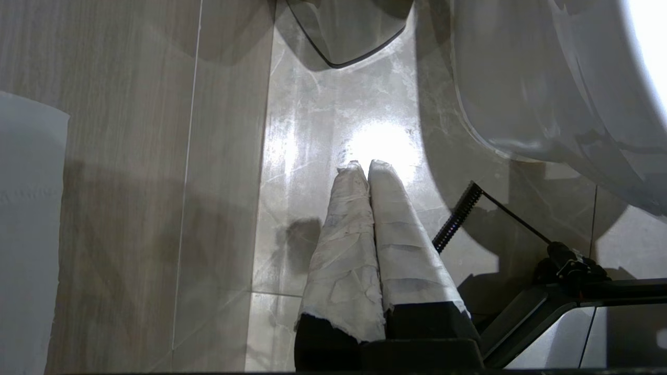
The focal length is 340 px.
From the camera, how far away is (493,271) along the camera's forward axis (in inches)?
24.00

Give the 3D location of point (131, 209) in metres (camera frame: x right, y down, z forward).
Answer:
(-0.165, 0.018, 0.277)

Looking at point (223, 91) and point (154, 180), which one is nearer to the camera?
point (154, 180)

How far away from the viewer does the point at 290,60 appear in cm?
63.3

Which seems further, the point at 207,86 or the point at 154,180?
the point at 207,86

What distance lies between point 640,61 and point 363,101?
44.7 cm

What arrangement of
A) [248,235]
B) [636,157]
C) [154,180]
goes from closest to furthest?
[636,157], [154,180], [248,235]

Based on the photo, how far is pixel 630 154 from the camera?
0.793ft

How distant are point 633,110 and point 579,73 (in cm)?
5.6

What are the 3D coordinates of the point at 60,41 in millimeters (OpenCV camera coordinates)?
(-162, -87, 202)

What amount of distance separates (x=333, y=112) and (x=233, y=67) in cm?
21.5

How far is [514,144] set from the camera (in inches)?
21.92

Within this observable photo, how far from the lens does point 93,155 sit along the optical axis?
234 millimetres

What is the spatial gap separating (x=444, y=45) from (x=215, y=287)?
21.94 inches

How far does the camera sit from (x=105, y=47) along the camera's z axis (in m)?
0.236

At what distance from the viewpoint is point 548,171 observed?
60.7cm

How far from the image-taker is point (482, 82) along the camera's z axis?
0.542m

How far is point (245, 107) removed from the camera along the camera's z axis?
0.516 metres

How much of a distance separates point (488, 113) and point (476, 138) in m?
0.066

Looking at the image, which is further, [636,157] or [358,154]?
[358,154]

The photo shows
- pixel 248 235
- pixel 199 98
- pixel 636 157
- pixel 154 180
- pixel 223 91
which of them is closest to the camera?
pixel 636 157

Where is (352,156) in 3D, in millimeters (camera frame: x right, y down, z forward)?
(35, -57, 626)

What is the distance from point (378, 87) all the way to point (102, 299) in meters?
0.524
